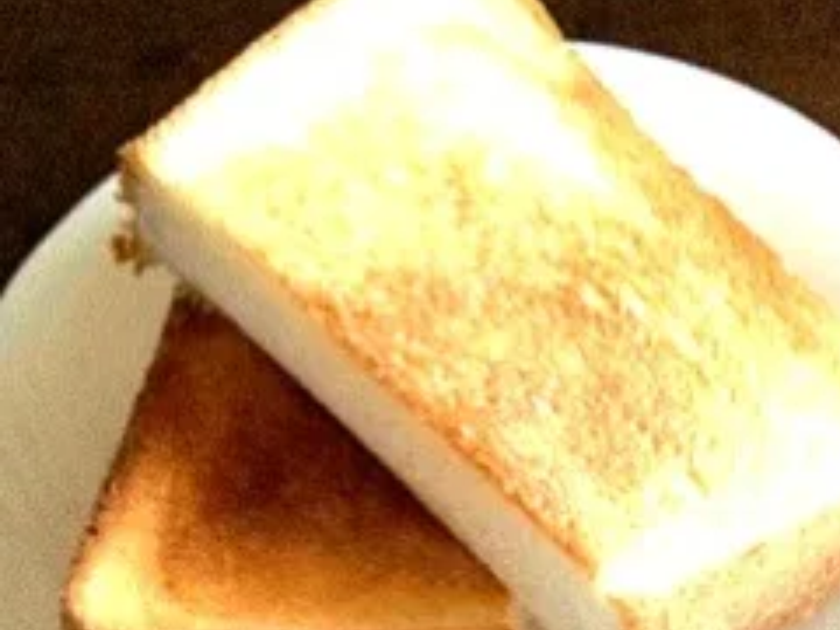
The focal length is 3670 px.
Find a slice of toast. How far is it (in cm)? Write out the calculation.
Location: (533, 313)
Edges: (253, 47), (827, 593)
Apparent span = √((827 - 253)² + (593 - 47)²) = 792 px
Real span ≈ 12.9 cm
Distance = focal length · real span / apparent span = 3670 · 12.9 / 792 = 59.8 cm
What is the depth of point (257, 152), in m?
0.606
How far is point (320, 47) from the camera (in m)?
0.618
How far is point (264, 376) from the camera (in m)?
0.619
